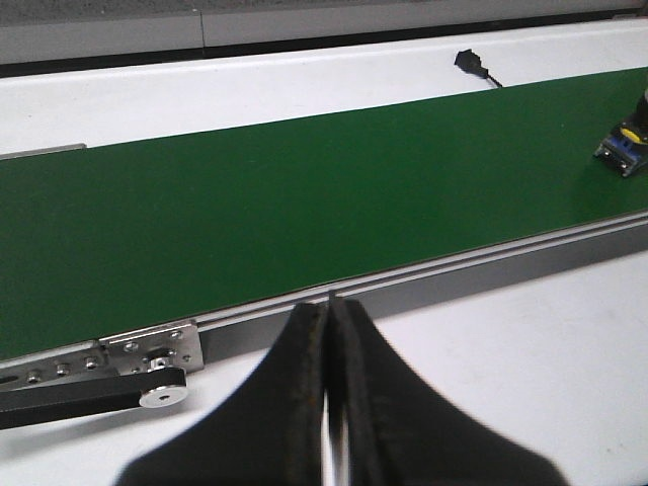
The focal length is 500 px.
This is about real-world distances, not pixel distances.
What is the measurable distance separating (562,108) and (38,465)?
0.464 m

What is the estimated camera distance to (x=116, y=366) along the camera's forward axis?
289 mm

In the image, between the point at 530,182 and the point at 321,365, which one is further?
the point at 530,182

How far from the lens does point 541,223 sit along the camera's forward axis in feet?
1.151

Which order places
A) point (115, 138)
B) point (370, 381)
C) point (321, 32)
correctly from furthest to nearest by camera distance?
1. point (321, 32)
2. point (115, 138)
3. point (370, 381)

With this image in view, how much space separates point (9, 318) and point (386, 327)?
0.240 meters

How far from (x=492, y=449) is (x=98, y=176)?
33.5cm

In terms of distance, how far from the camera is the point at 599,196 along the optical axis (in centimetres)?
37.1

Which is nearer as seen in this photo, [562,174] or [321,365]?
[321,365]

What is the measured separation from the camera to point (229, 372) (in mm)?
340

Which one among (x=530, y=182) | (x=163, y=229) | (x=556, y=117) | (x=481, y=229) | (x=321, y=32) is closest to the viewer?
(x=163, y=229)

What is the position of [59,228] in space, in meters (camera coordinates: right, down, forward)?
(-0.167, 0.005, 0.314)

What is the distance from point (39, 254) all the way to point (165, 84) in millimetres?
261

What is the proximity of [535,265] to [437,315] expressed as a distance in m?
0.090

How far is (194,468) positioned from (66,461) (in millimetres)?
301

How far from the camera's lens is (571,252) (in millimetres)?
395

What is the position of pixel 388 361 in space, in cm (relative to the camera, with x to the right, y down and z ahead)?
(1.1, 2.5, 8.9)

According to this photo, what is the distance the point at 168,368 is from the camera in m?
0.292

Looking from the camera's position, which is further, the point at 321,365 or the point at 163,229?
the point at 163,229

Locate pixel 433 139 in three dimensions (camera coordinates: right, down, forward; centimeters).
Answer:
(8.6, -6.4, 39.3)

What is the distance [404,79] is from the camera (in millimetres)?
549

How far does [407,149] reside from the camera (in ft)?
1.262

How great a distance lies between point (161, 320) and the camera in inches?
11.16
